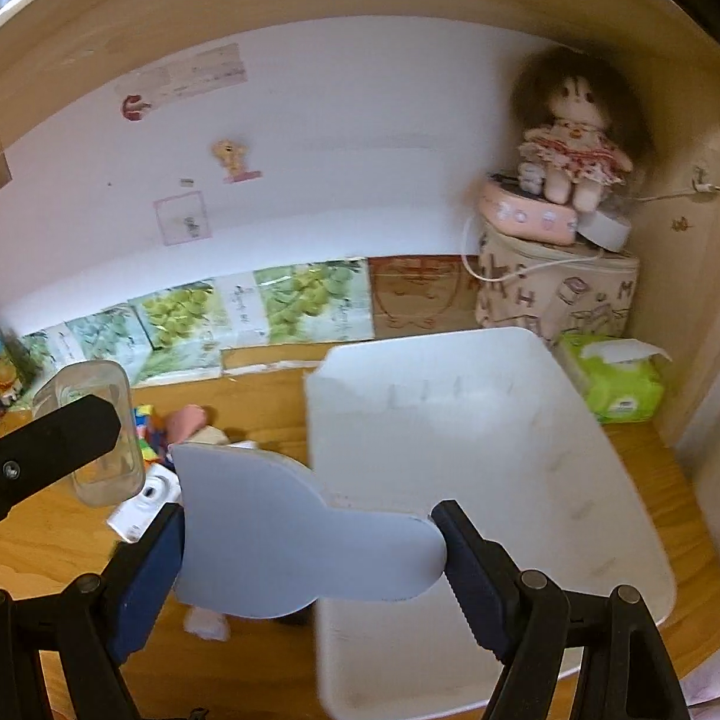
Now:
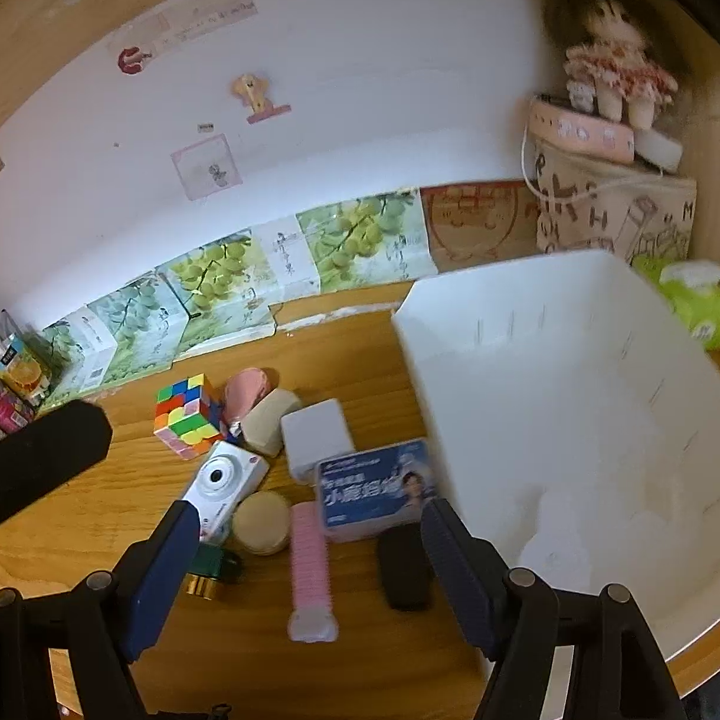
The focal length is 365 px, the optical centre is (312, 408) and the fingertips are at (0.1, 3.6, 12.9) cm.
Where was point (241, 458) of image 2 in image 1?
[171, 480]
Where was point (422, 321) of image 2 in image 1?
[336, 382]
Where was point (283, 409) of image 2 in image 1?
[212, 443]
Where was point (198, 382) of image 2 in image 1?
[145, 411]
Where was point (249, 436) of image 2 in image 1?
[179, 463]
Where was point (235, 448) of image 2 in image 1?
[168, 471]
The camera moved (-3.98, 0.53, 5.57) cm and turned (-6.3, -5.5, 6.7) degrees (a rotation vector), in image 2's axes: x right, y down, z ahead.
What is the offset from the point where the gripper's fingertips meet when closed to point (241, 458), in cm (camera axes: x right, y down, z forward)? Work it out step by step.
Same point in image 1: (171, 480)
Lens distortion: too large to triangulate
Depth by eye ≈ 31.0 cm
Right of the camera ≈ -6.2 cm
Down from the camera ≈ 4.4 cm
From the fingertips = (right, down, depth) - fingertips = (-6.2, 4.4, 31.0) - (0.1, 3.6, 12.9) = (-6.3, 0.8, 18.1) cm
Between the fingers? no
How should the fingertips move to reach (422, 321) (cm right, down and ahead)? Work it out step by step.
Same point in image 1: (336, 382)
Lens distortion: too large to triangulate
Depth by eye ≈ 30.7 cm
Right of the camera ≈ 9.8 cm
Down from the camera ≈ -7.7 cm
From the fingertips = (right, down, depth) - fingertips = (9.8, -7.7, 30.7) - (0.1, 3.6, 12.9) = (9.7, -11.3, 17.8) cm
Between the fingers? no
